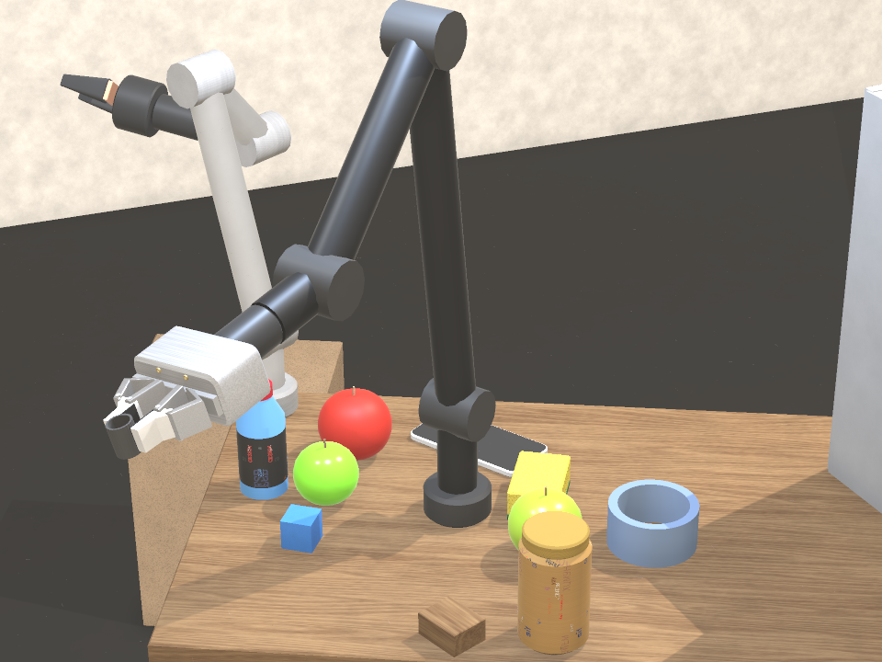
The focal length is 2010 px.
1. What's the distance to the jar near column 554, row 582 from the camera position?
That's 1.92 meters.
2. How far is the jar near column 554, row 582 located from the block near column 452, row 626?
Estimated: 0.12 meters.
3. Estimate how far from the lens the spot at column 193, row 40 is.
Depth: 5.03 meters.
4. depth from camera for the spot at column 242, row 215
2.28 meters, roughly.
